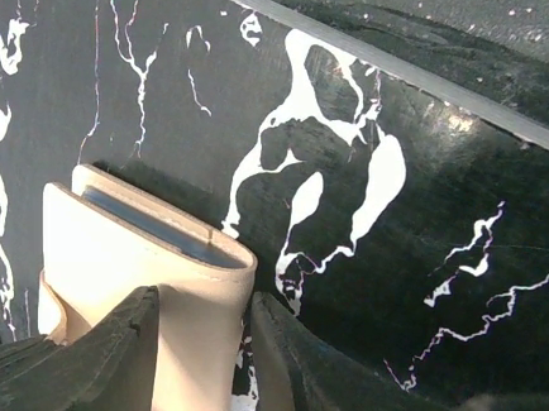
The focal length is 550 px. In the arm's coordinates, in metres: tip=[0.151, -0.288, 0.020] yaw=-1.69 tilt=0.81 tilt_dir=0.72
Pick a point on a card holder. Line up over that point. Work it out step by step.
Card holder: pixel (123, 243)
Where the gripper would land: (203, 301)
Error right in the picture ≈ -0.024 m
Error up in the picture ≈ 0.013 m
Picture right, in the arm's axes = (cos(yaw), sin(yaw)) = (cos(-1.69), sin(-1.69)) = (-0.119, -0.993)
Picture up, in the arm's axes = (-sin(yaw), cos(yaw)) = (0.993, -0.119)
Move = error right × picture right + error up × picture up = -0.024 × (-0.119, -0.993) + 0.013 × (0.993, -0.119) = (0.016, 0.022) m
Target = tip + move = (0.151, -0.288) + (0.016, 0.022) = (0.167, -0.266) m
Length of the move = √(0.016² + 0.022²) = 0.027 m
Already lined up (within 0.02 m)? 0.027 ≥ 0.02, so no
